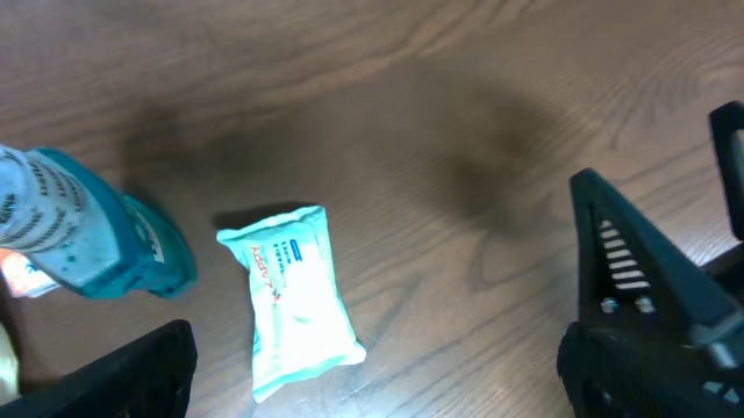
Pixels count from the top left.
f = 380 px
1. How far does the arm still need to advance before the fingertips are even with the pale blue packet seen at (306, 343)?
4.9 inches
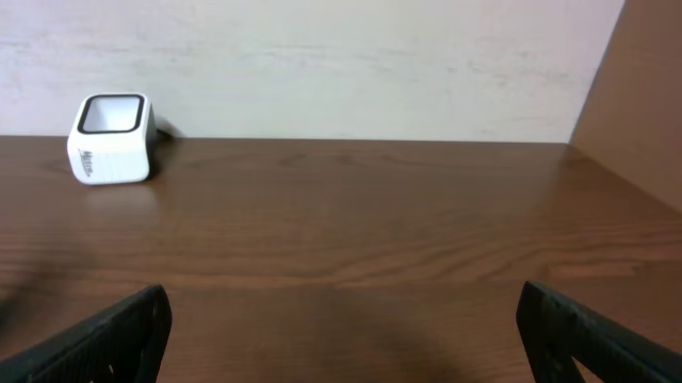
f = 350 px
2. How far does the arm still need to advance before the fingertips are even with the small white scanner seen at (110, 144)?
13.1 inches
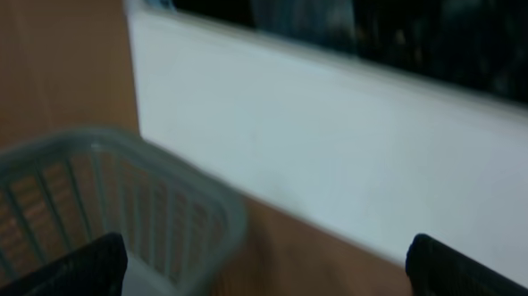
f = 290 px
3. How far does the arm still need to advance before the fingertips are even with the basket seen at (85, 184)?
11.5 inches
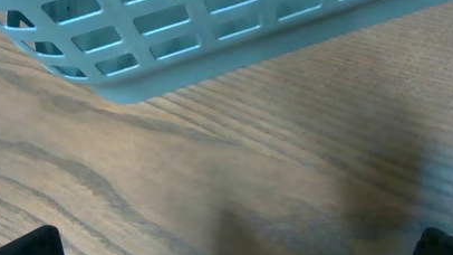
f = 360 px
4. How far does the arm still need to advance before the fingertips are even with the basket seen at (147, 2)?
3.8 inches
